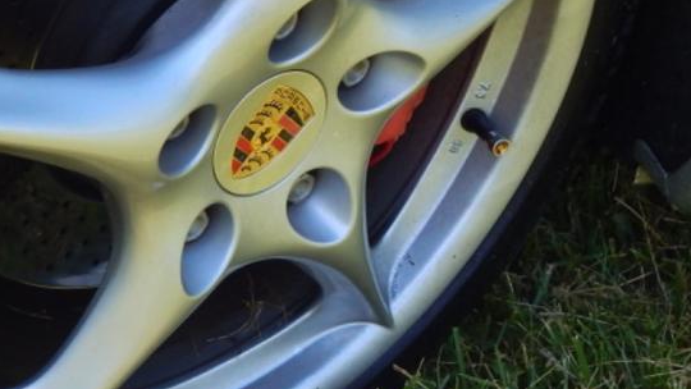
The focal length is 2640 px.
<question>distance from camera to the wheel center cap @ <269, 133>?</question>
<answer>4.4 feet</answer>
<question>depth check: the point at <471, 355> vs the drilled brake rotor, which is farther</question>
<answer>the point at <471, 355></answer>
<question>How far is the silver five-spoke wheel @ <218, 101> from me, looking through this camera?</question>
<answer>4.3 feet</answer>
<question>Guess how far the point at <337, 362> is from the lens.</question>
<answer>4.8 feet</answer>
